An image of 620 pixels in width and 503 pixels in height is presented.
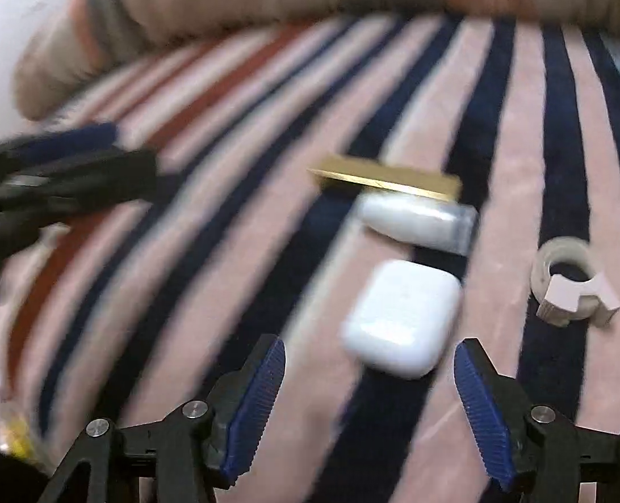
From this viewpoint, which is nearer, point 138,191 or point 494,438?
point 494,438

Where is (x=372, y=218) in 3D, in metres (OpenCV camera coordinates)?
(0.033, -0.017, 0.181)

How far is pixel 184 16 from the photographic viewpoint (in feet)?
1.618

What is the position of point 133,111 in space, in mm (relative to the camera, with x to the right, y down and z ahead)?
(-245, -185, 404)

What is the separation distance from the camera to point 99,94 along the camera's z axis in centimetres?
54.1

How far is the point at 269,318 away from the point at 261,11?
0.516m

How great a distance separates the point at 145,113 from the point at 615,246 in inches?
19.05

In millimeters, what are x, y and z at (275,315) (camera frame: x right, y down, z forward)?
(-18, 31, 172)

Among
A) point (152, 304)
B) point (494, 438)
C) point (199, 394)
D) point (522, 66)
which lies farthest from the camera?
point (522, 66)

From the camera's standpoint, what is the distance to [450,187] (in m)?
0.170

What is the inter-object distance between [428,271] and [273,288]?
0.080 m

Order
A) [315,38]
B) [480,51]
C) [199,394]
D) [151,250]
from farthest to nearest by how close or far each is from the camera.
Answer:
[315,38], [480,51], [151,250], [199,394]

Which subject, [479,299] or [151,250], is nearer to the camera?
[479,299]

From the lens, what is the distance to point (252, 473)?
0.126 meters

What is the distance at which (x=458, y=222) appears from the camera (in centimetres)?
15.8

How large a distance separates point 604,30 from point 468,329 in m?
0.529

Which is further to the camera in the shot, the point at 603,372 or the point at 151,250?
the point at 151,250

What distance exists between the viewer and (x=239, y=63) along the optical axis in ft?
1.328

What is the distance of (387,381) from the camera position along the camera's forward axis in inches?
5.42

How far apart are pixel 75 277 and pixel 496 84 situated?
0.389m

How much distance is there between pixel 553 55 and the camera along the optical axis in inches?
10.75

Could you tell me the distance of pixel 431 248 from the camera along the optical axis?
171 mm

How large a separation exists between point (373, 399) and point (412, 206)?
0.094 metres
